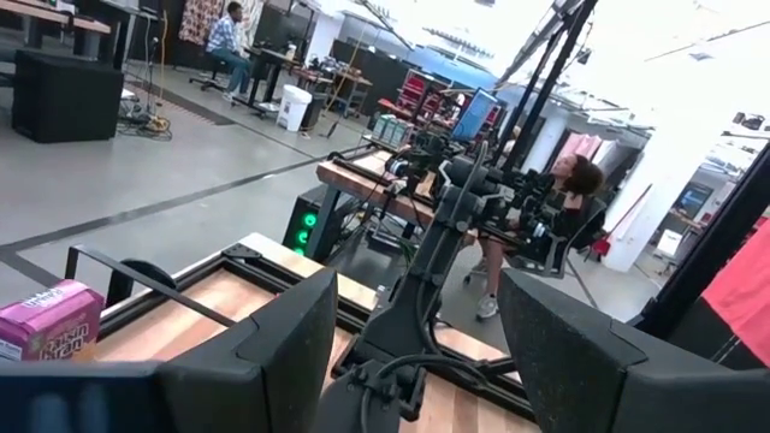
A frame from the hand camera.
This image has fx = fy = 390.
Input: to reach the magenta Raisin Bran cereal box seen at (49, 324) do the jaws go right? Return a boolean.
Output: false
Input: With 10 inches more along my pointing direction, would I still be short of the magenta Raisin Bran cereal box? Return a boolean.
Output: false
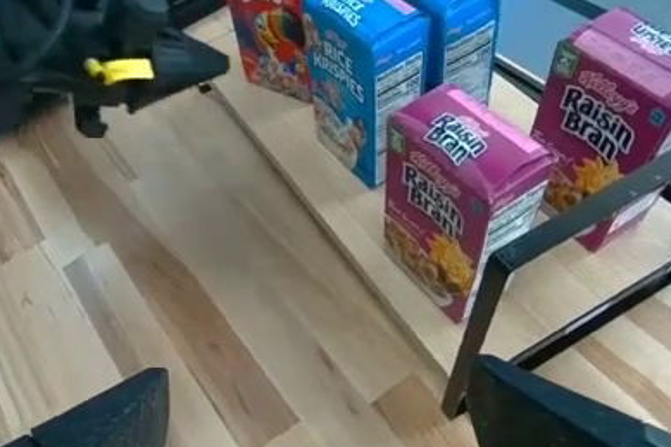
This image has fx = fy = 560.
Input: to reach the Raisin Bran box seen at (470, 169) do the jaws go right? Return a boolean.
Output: true
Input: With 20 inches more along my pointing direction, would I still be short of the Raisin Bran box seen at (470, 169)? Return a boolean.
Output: false
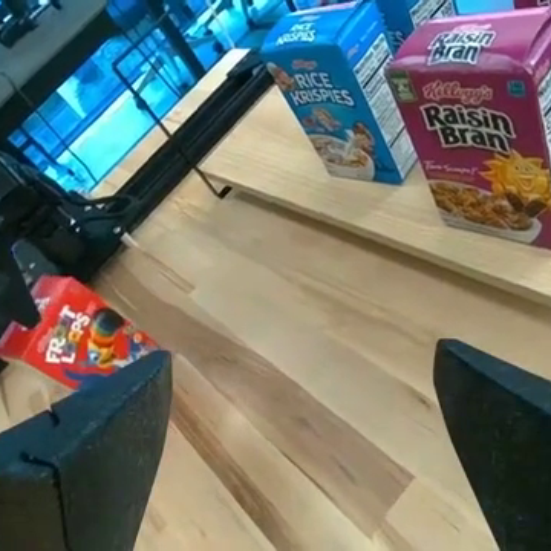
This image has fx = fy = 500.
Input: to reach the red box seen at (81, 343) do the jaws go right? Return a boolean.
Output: false
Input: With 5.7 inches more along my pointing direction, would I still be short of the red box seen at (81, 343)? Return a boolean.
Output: true
